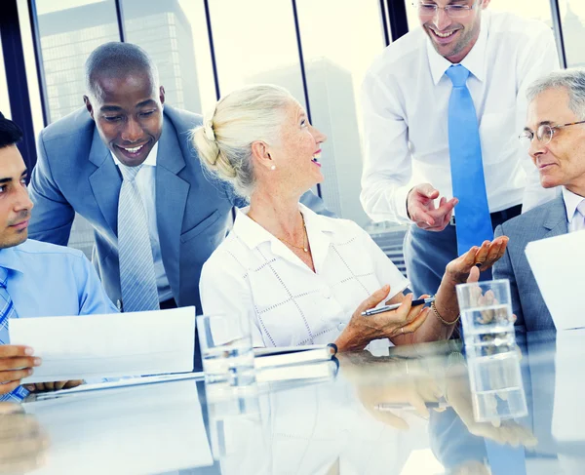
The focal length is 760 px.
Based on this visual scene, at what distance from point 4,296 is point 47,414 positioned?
754 millimetres

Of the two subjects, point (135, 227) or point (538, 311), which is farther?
point (135, 227)

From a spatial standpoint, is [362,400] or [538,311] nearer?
[362,400]

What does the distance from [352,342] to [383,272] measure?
1.54 feet

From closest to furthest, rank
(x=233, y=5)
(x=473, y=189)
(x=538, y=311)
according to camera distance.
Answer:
(x=538, y=311), (x=473, y=189), (x=233, y=5)

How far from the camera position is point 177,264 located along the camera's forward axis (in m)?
3.01

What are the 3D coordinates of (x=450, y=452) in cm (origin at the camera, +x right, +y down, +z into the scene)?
(14, 19, 67)

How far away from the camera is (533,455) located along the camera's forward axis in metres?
0.61

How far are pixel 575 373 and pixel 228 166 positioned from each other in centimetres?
146

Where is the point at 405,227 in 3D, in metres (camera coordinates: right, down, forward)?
(0.58, -0.05, 3.90)

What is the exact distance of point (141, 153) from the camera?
9.93 feet

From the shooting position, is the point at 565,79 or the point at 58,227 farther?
the point at 58,227

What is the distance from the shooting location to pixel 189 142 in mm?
3039

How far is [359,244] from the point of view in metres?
2.23

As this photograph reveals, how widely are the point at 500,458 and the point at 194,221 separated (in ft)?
8.19

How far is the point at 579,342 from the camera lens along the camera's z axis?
138 centimetres

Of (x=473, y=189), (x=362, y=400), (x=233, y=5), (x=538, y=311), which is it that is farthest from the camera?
(x=233, y=5)

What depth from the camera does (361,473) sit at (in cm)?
65

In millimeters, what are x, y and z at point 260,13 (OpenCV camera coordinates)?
(-161, -1140, 3869)

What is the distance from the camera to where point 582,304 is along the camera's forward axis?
1.59m

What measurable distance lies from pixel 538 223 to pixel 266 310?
796mm

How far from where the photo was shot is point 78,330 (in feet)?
5.08

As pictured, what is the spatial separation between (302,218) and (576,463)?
1.74 metres
